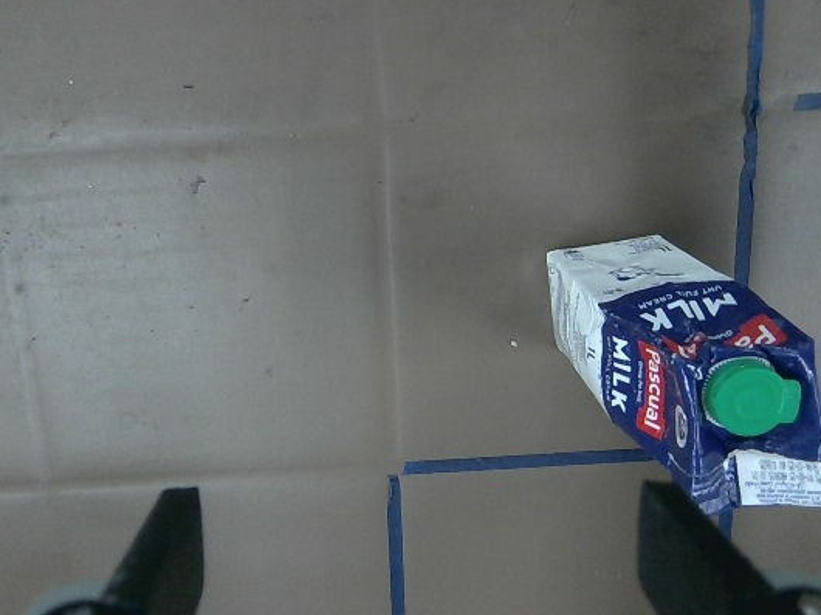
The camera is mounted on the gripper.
What does the green cap at column 747, row 398 measure across?
A: 5.1 inches B: 2.2 inches C: 1.5 inches D: 3.4 inches
=> C
What's the camera's distance to the green cap at column 747, row 398?
A: 6.6 inches B: 11.4 inches
=> B
